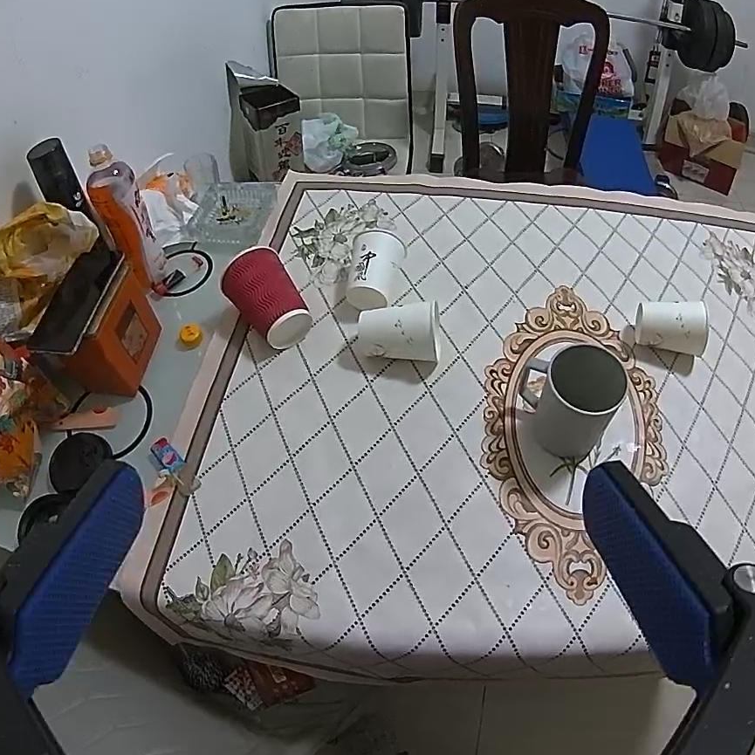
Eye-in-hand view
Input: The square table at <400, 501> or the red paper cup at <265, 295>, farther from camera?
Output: The red paper cup
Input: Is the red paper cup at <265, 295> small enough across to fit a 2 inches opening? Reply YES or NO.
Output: NO
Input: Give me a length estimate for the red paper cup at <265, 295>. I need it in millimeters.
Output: 132 millimeters
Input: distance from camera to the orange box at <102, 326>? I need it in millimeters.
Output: 564 millimeters
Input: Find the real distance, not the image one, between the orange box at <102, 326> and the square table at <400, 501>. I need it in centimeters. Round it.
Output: 38 centimeters
